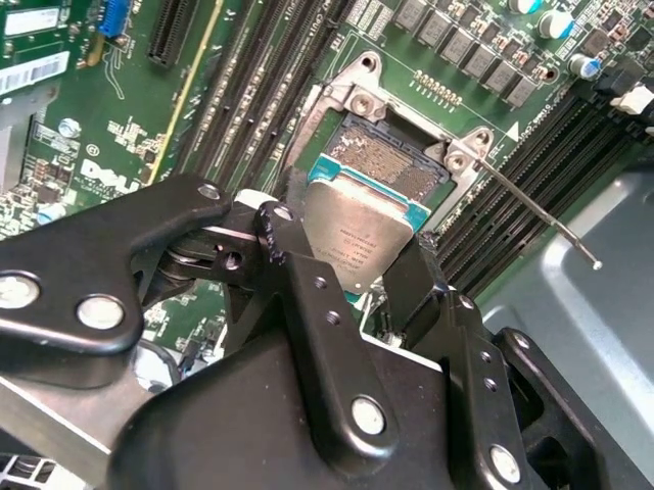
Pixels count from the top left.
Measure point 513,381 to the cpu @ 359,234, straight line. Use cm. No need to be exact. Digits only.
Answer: 7
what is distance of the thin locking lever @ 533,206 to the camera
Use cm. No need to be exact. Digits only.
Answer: 13
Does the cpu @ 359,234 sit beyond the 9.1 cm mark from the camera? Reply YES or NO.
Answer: YES
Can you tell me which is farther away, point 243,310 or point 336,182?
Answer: point 336,182
